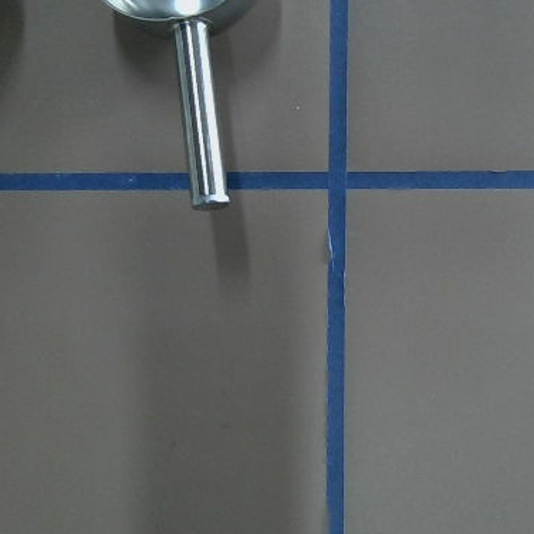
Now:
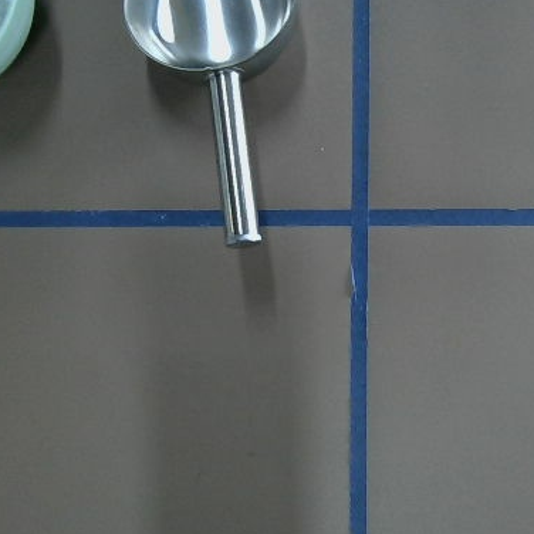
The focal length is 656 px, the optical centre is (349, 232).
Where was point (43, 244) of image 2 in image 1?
[6, 209]
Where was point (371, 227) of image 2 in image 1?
[349, 191]
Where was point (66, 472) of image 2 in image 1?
[33, 444]
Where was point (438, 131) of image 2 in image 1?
[420, 88]
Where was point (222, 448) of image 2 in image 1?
[194, 420]
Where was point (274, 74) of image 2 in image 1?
[247, 27]
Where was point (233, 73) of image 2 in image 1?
[199, 23]
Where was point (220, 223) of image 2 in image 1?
[188, 185]
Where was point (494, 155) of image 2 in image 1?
[480, 114]
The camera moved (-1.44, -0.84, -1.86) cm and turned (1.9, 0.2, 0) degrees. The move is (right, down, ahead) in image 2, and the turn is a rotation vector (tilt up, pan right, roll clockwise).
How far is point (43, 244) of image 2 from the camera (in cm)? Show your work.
Same point in image 1: (6, 209)
Lens distortion: small
With the camera's turn undone = (6, 209) rotated by (-1.9, -0.2, 0) degrees = (3, 231)
Shift in x = 3 - 43 = -40 px
Pixels from centre = 3 - 349 = -346 px
Depth = (focal length × move right - pixels from centre × move ahead) / shift = (656 × (-1.44) - (-346) × (-1.86)) / (-40) = (-944.64 - 643.56) / (-40) = -1588.2 / (-40) = 39.7 cm
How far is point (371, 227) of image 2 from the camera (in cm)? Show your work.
Same point in image 1: (349, 191)
Lens distortion: small
With the camera's turn undone = (349, 191) rotated by (-1.9, -0.2, 0) degrees = (347, 213)
Shift in x = 347 - 371 = -24 px
Pixels from centre = 347 - 349 = -2 px
Depth = (focal length × move right - pixels from centre × move ahead) / shift = (656 × (-1.44) - (-2) × (-1.86)) / (-24) = (-944.64 - 3.72) / (-24) = -948.36 / (-24) = 39.5 cm
